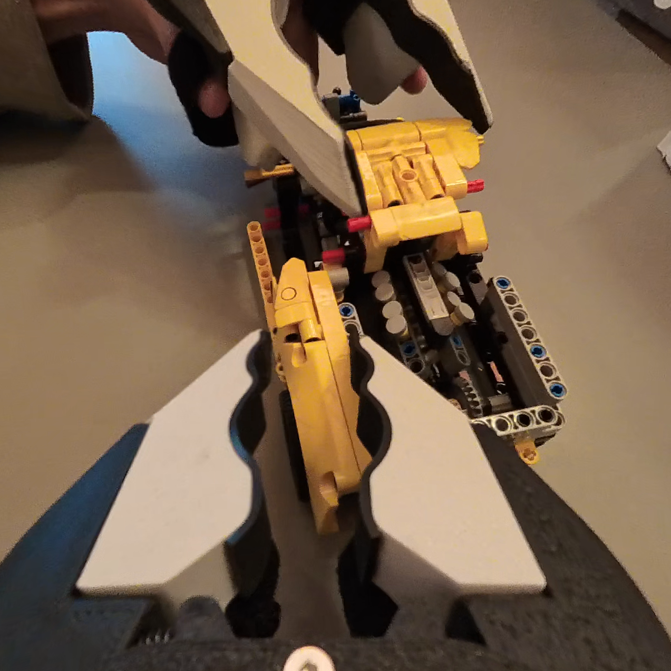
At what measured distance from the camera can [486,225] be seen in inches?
9.92

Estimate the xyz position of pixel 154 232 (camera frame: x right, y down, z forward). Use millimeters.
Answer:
(-105, -57, 247)

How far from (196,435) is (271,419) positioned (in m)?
0.105

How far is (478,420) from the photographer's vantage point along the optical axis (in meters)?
0.142

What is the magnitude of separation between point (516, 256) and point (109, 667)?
0.245 metres

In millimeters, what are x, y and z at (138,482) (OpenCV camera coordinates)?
(-37, 28, 76)

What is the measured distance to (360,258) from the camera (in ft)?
0.579

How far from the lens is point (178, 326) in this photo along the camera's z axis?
216 millimetres

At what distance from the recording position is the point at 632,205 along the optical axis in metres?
0.260

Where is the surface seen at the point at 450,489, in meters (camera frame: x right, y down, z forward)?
(0.021, 0.029, 0.076)

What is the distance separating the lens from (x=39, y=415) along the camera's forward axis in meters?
0.189

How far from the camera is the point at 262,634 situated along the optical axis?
0.479 feet

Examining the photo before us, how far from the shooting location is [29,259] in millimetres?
237

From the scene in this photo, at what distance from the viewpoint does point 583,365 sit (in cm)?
20.7

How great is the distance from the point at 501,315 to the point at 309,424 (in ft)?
0.286
